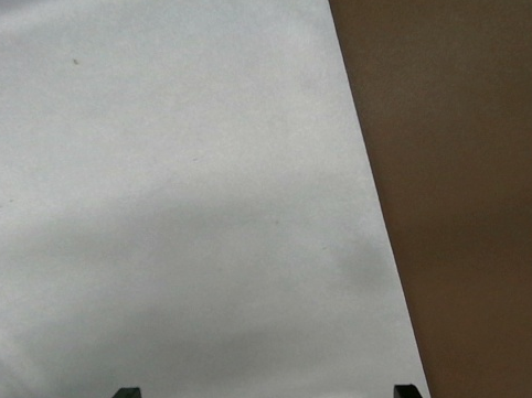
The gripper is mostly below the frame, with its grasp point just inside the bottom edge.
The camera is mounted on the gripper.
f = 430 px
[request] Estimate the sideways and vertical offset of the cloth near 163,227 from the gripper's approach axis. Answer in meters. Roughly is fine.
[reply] left by 0.07, then up by 0.05
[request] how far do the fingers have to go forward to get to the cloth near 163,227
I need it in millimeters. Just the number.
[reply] 106
